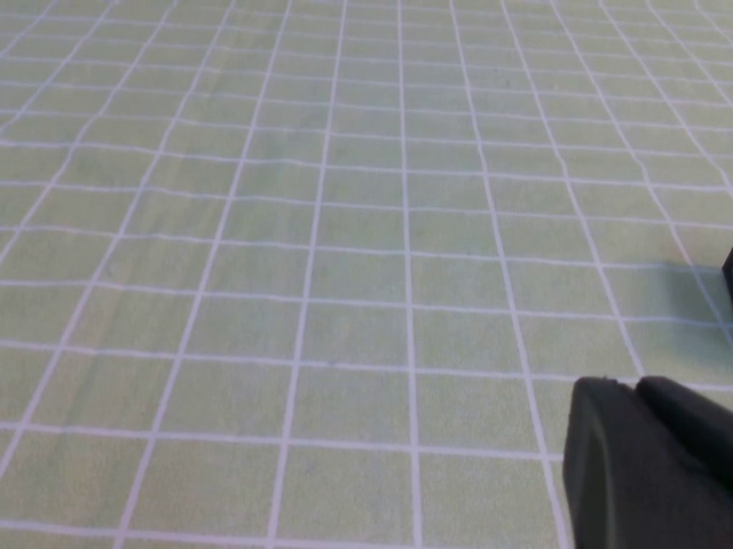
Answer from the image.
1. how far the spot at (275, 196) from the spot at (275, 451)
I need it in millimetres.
168 millimeters
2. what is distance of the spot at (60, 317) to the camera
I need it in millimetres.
298 millimeters
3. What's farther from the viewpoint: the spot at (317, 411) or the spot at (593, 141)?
The spot at (593, 141)
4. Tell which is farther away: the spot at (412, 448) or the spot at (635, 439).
The spot at (412, 448)
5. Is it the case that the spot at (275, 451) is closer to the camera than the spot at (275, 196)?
Yep
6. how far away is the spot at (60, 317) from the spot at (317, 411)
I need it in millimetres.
121 millimeters
